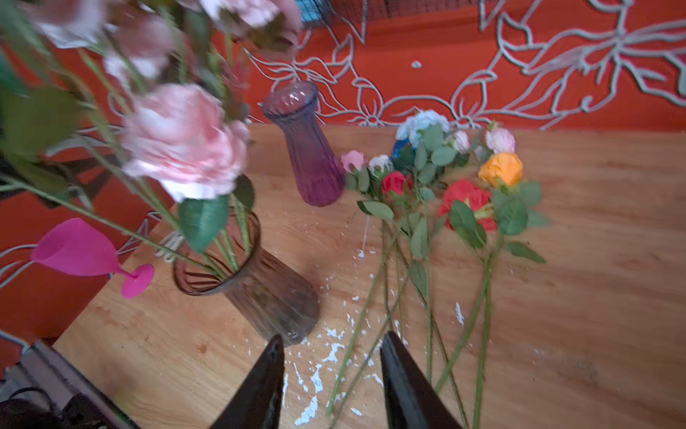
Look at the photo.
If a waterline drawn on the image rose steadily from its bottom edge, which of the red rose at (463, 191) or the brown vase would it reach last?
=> the red rose
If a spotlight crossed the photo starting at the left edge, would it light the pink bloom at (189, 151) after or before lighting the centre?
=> before
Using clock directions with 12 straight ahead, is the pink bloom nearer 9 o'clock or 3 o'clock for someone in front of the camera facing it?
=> 3 o'clock
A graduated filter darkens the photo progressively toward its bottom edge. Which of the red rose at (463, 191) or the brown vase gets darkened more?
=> the brown vase
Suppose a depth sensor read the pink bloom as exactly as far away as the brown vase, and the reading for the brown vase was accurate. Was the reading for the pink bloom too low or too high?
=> too high
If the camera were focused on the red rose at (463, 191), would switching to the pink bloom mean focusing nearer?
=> yes
